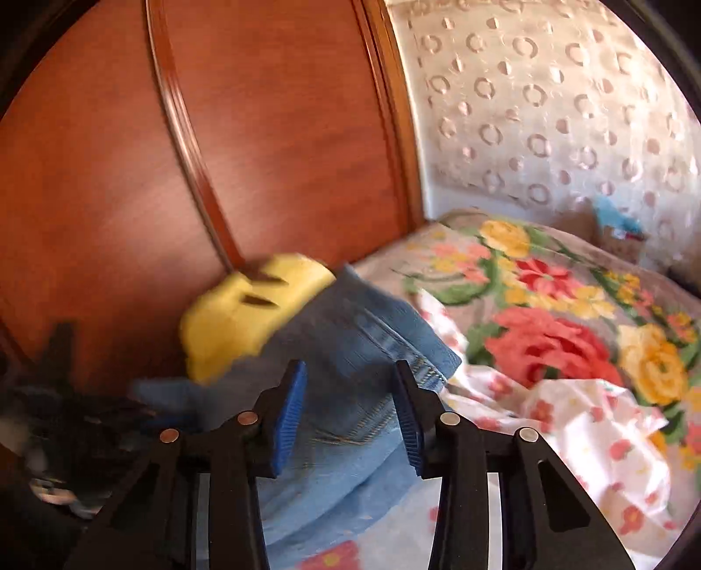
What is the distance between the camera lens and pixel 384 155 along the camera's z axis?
85.8cm

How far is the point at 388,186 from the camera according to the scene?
0.923 m

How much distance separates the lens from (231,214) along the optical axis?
58.6 cm

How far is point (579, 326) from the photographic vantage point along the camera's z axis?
475mm

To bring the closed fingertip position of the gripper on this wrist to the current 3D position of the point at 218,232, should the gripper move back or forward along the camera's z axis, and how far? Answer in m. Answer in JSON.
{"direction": "forward", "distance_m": 0.452}

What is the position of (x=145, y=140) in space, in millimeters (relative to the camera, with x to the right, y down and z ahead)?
(-439, -344, 384)

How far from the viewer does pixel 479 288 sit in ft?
2.126

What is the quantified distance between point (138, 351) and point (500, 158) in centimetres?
185.9

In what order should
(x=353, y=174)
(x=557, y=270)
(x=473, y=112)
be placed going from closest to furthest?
(x=557, y=270)
(x=353, y=174)
(x=473, y=112)

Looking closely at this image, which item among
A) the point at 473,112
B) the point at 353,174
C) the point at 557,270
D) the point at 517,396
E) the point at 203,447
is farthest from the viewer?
the point at 473,112

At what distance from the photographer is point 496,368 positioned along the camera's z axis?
0.469 m

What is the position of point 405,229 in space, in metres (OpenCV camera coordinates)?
(0.238, -0.287, 1.080)

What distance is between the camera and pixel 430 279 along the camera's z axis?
2.278ft

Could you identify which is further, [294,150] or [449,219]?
[449,219]

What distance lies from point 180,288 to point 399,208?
819 millimetres

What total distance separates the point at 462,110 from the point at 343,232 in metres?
1.207

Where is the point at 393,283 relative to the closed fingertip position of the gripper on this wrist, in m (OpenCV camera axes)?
(0.114, -0.077, 0.559)

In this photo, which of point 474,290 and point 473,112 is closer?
point 474,290

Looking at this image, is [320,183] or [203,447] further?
[320,183]

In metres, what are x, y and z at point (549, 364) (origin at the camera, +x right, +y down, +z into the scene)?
(0.412, 0.133, 0.433)

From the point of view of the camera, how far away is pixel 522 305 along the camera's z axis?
581 mm

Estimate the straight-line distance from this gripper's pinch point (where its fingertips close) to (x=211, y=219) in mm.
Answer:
581

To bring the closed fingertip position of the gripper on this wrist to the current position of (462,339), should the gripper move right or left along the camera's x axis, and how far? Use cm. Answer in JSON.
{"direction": "right", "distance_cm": 24.5}

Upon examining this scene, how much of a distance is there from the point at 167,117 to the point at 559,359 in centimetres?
101.1

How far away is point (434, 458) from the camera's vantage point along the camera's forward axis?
63 mm

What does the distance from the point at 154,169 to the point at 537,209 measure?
1760mm

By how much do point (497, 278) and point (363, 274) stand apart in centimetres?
37.7
